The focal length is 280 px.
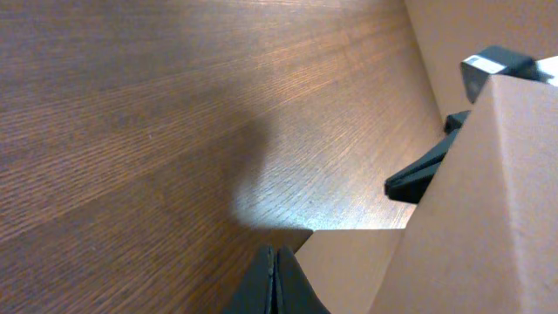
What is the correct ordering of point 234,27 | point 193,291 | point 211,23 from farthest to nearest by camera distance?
point 234,27, point 211,23, point 193,291

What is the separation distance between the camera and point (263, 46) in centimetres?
31.2

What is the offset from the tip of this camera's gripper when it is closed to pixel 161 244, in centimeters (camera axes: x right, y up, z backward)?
(-8.0, -2.6, -9.8)

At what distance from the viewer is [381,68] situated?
1.830ft

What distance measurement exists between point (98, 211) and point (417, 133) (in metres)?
0.644

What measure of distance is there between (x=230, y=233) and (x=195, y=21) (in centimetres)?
18.8

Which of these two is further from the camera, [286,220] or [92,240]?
[286,220]

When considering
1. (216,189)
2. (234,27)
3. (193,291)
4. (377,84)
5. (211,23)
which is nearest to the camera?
(193,291)

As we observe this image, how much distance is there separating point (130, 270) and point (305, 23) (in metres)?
0.353

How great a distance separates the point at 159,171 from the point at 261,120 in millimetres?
118

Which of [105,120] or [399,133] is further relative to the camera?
[399,133]

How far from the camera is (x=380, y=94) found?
1.730ft

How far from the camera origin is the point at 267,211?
269 mm

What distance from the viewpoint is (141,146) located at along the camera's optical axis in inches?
7.72

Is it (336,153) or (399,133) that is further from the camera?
(399,133)

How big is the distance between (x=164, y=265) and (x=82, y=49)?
0.152 meters

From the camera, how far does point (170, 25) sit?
0.230 m

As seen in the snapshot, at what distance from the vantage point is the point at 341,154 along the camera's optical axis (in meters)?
0.386

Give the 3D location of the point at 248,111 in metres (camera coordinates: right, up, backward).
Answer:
(-0.030, 0.046, -0.277)

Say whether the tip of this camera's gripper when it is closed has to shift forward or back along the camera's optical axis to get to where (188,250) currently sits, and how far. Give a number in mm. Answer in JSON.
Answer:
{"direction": "forward", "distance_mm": 111}

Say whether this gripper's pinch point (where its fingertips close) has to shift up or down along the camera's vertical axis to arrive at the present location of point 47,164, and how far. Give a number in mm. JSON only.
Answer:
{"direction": "up", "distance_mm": 30}

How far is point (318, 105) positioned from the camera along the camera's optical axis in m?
0.369

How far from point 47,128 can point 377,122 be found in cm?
45.3

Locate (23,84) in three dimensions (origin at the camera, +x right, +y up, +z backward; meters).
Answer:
(-0.143, 0.041, -0.156)

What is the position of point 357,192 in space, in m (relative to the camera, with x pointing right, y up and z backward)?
(0.110, -0.048, -0.400)

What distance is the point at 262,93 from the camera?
0.296 m

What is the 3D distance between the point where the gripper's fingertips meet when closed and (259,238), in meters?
0.166
